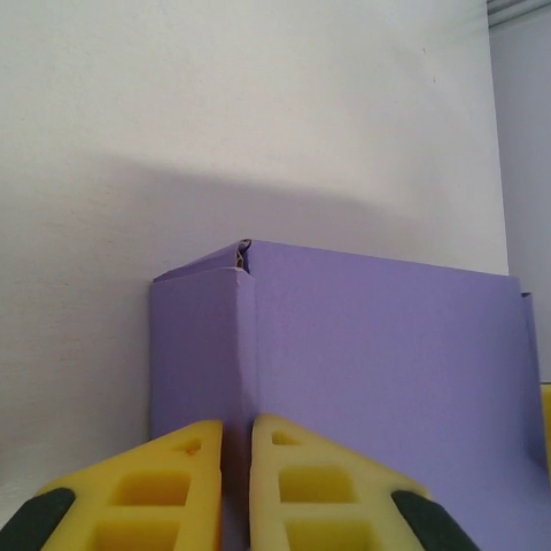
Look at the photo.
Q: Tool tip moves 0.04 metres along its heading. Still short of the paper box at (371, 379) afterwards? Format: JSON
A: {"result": false}
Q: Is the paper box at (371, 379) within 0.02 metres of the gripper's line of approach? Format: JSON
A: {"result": false}
